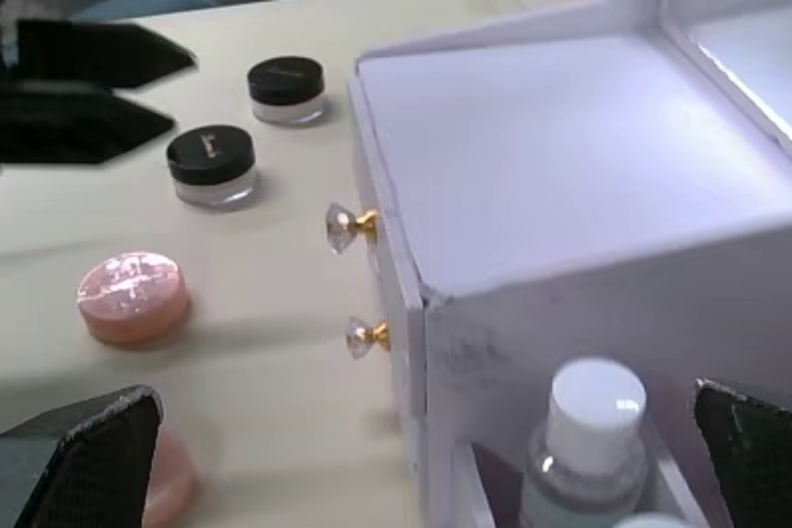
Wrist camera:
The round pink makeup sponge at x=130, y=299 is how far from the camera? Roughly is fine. About 39cm from the camera.
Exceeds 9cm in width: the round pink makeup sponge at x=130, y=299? No
